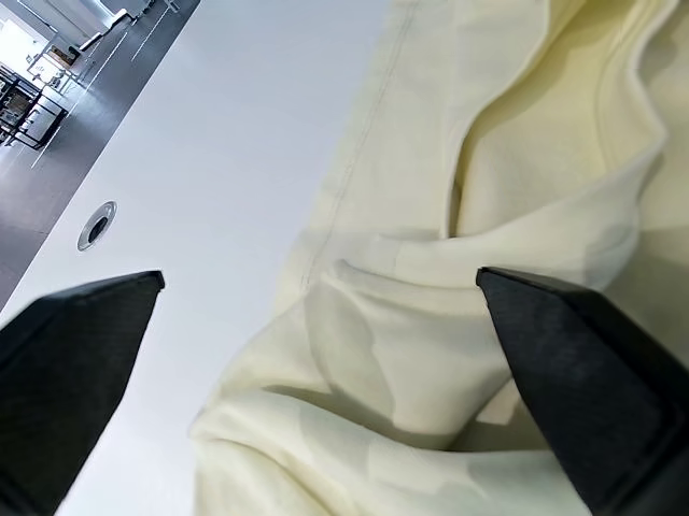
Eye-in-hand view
what is distance of pixel x=678, y=138 to the camera
Round it.
about 4 inches
I need the actual distance from pixel x=439, y=184 to pixel x=557, y=100, not the on-screen one. Round it.
about 2 inches
whether pixel x=439, y=184 is farther from the viewer than pixel x=568, y=175
(yes/no)
yes
I want the one farther from the camera, pixel x=557, y=100 or pixel x=365, y=466.
pixel x=557, y=100
